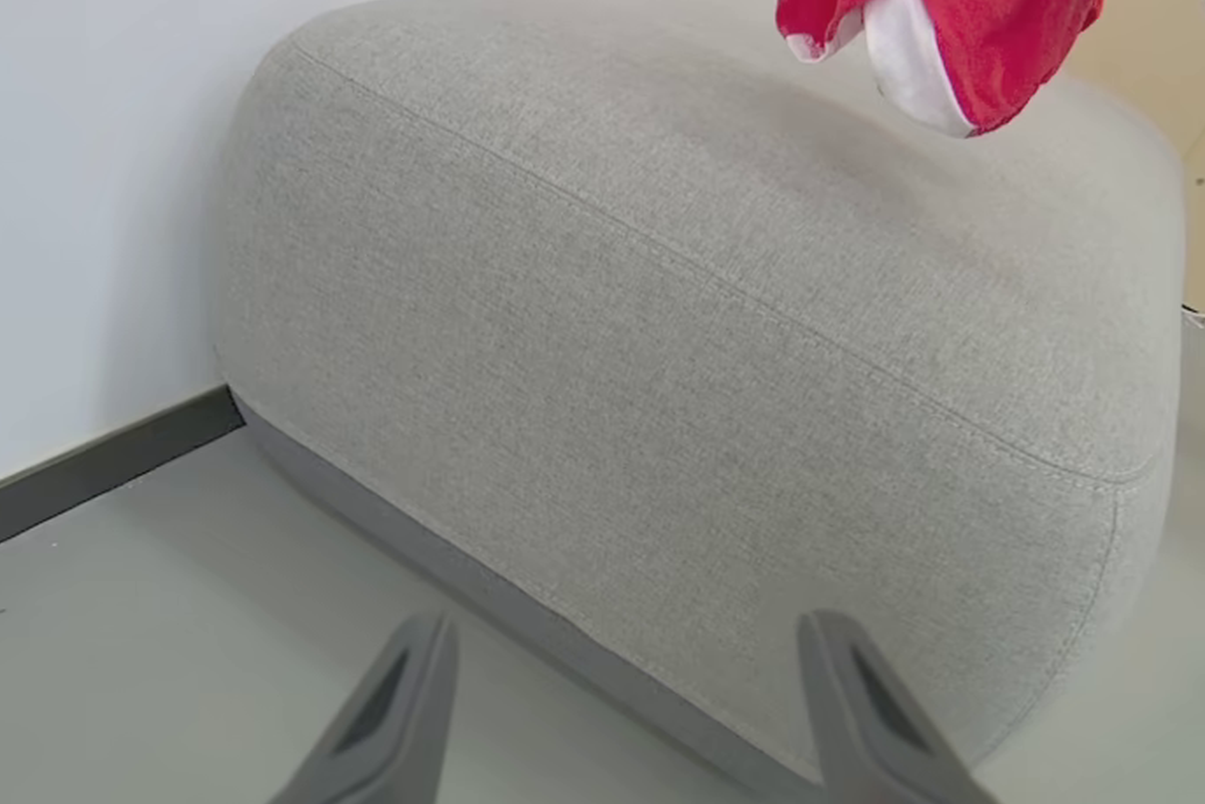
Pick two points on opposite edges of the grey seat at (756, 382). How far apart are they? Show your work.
True size ≈ 55.4 cm
Endpoints: (218, 360), (1177, 400)
Size in pixels = √((1177 − 218)² + (400 − 360)²) = 960 px
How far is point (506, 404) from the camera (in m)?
0.440
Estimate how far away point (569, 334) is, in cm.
41.0
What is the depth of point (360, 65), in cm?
43.6
